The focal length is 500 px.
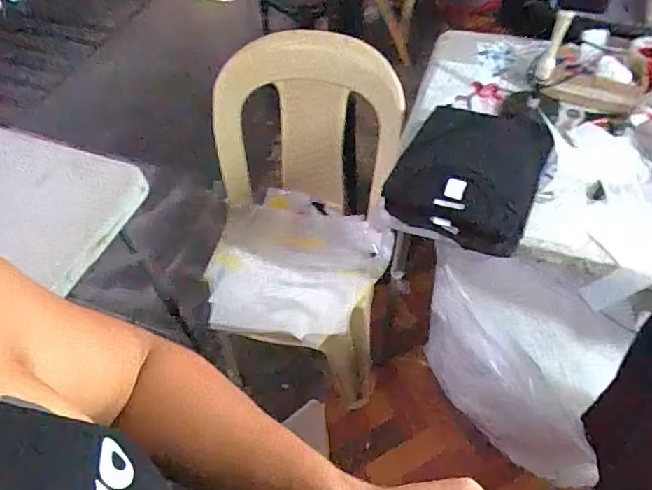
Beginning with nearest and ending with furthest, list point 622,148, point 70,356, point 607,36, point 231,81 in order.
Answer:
point 70,356 < point 622,148 < point 607,36 < point 231,81

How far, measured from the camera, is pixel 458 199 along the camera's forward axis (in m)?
0.802

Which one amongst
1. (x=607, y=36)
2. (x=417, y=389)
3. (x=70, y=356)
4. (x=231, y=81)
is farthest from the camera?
(x=417, y=389)

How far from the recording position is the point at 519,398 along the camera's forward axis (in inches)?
38.56

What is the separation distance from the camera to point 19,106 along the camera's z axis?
2.115 metres

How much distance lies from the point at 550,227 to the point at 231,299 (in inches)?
27.24

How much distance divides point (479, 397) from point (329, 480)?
2.743ft

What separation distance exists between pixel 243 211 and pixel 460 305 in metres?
0.622

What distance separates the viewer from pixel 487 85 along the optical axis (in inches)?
42.12

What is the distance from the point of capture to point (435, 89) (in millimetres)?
1078

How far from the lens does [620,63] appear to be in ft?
3.394

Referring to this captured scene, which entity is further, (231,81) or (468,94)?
(231,81)

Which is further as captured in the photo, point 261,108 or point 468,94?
point 261,108

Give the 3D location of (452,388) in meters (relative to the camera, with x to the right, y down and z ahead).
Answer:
(0.295, 0.334, 1.157)

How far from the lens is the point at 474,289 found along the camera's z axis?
1.089 meters

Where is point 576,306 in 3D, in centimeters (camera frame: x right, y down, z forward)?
(51.9, 12.7, 102.9)

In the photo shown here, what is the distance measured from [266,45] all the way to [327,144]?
33.2 centimetres

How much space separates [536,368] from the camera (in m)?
0.906

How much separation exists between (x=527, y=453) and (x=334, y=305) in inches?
25.08

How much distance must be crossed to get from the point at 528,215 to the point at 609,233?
0.130 metres

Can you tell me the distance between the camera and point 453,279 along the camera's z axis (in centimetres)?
106.3

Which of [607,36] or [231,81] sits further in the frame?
[231,81]

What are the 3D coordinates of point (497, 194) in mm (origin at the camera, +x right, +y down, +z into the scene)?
(283, -84, 821)
